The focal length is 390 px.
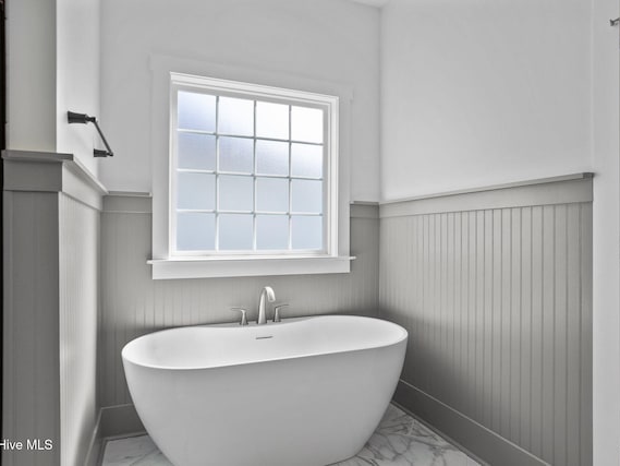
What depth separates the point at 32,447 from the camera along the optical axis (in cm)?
108

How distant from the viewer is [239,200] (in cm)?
257

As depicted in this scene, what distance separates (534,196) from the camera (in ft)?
5.66

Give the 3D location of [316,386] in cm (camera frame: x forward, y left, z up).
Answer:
(172, -3, -67)

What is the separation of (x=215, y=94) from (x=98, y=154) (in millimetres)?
961

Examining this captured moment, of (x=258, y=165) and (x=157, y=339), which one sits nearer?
(x=157, y=339)

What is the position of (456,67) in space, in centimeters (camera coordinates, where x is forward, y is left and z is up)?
(218, -81, 92)

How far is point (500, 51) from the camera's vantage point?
1.92m

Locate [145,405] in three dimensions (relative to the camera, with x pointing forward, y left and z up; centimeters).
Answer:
(159, 67, -70)

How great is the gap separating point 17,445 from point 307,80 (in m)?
2.36

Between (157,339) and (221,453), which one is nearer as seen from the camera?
(221,453)

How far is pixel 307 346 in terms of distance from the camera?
2.45 metres

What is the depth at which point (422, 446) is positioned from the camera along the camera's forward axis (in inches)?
81.0

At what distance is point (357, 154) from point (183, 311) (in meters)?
1.56

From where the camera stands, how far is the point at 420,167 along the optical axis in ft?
8.05

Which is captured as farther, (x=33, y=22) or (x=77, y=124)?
(x=77, y=124)

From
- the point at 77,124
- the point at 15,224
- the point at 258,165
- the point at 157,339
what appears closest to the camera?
the point at 15,224

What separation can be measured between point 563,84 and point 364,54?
149 centimetres

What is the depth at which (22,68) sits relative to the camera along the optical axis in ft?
3.53

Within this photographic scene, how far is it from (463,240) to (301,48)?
161 centimetres

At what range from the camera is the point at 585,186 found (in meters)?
1.53

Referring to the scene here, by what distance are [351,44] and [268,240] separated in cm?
149

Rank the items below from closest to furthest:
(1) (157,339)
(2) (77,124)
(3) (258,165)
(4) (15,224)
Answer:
(4) (15,224) < (2) (77,124) < (1) (157,339) < (3) (258,165)
